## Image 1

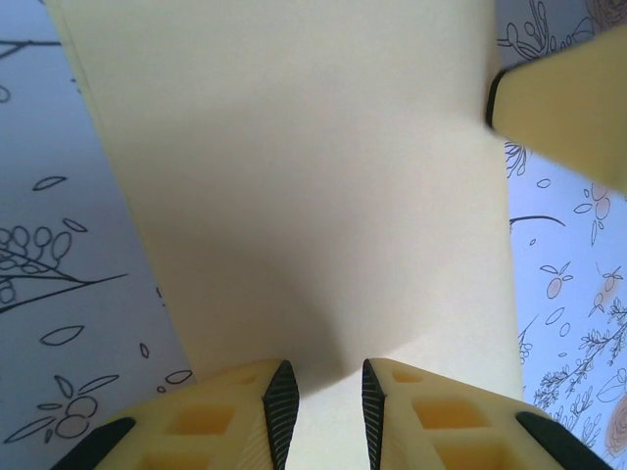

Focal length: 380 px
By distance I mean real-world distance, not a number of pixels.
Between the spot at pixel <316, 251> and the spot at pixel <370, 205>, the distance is 1.8 centimetres.
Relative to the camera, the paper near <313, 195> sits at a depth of 8.7 centimetres.
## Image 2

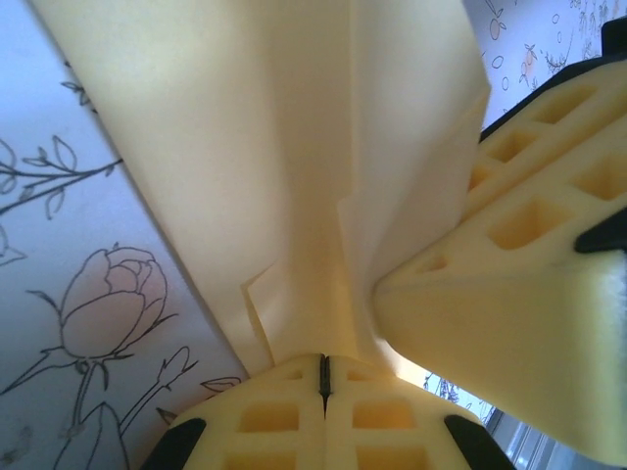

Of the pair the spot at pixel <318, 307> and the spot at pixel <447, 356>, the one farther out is the spot at pixel <318, 307>.
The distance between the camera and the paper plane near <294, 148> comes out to 7.8 centimetres.
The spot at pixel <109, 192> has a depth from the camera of 6.1 centimetres.
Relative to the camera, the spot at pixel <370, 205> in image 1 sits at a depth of 9.5 centimetres.
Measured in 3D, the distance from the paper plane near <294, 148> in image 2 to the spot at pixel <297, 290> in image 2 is 3.1 centimetres.
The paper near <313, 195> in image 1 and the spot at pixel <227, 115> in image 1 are 2.5 centimetres apart.
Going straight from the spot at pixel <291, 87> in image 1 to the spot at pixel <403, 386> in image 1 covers 6.5 centimetres.
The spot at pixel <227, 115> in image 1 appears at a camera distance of 7.4 centimetres.
